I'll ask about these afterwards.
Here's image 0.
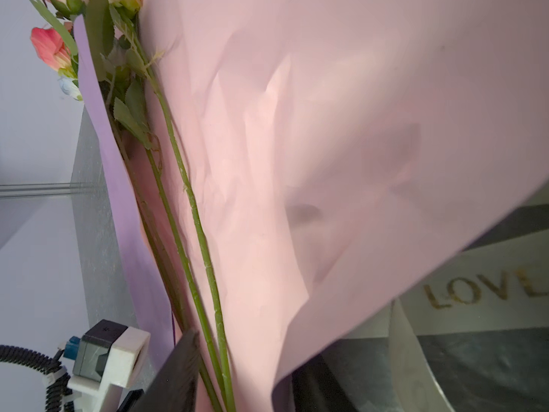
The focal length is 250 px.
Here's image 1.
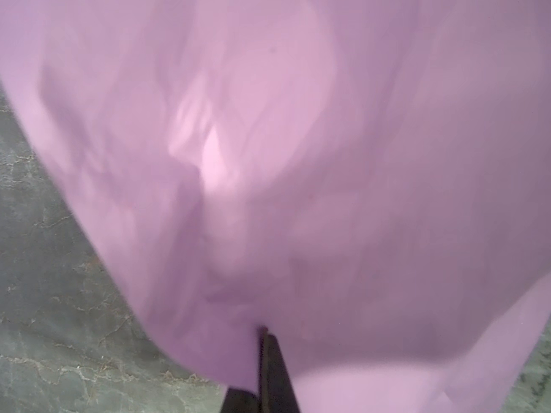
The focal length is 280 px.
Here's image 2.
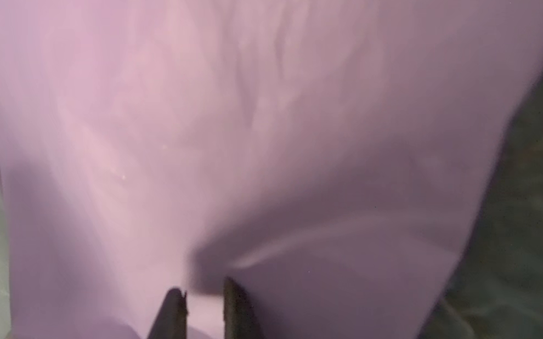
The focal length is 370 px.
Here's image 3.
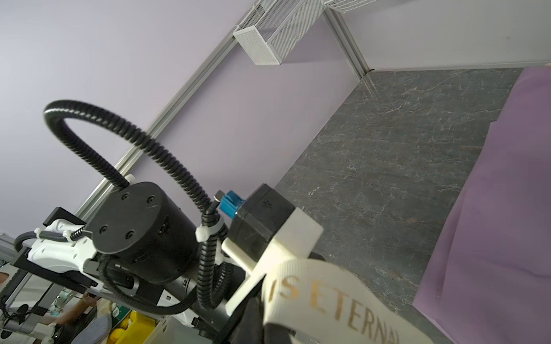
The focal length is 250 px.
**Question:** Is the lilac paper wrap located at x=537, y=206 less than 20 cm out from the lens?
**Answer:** nope

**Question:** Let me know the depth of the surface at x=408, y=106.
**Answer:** approx. 65.1 cm

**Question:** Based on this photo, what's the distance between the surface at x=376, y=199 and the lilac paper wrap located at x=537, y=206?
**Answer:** approx. 24.3 cm

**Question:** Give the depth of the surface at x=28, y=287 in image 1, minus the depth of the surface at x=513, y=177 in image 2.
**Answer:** 20.6 cm

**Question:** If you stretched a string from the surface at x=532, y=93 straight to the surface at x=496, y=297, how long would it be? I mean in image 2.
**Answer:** approx. 3.4 cm

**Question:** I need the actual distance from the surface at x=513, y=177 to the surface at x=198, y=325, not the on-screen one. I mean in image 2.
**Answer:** approx. 9.4 cm

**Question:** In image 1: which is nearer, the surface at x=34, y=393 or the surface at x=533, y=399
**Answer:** the surface at x=533, y=399

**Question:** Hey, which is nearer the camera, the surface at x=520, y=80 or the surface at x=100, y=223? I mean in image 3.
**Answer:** the surface at x=100, y=223

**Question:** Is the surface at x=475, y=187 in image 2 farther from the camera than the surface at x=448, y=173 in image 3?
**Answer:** nope

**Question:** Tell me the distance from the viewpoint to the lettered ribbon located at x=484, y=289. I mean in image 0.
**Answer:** approx. 9.8 cm

